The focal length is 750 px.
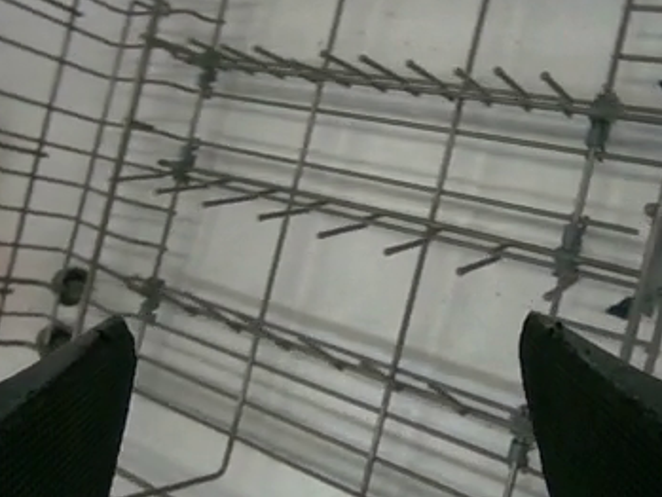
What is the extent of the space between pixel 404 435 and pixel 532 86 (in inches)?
9.55

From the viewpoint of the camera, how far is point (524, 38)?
484 mm

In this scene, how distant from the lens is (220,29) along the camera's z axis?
60.6 centimetres

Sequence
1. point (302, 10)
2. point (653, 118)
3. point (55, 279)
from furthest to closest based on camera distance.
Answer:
point (55, 279) > point (302, 10) > point (653, 118)

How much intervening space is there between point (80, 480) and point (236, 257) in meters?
0.473

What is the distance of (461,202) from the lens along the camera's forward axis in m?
0.493

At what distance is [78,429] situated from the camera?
11.6cm

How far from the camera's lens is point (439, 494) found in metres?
0.480

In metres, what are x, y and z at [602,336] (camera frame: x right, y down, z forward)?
(0.159, 0.051, 0.436)

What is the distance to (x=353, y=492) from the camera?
1.672 feet

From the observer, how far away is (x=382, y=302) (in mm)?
516

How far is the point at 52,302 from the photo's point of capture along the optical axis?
2.267 ft

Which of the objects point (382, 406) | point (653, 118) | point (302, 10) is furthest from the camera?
point (302, 10)

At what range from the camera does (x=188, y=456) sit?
1.925 ft

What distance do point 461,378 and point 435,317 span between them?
0.140 ft

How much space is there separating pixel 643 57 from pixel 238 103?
1.012 ft

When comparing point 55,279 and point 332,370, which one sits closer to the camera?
point 332,370

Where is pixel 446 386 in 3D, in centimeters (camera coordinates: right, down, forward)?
(7.5, 8.8, 48.5)

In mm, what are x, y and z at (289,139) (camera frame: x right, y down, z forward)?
(-32, -84, 571)

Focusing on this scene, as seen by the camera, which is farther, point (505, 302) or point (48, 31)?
point (48, 31)

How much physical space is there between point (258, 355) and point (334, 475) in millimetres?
104

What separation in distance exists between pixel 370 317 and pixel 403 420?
0.072 meters

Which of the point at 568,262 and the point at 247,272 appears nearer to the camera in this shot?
the point at 568,262
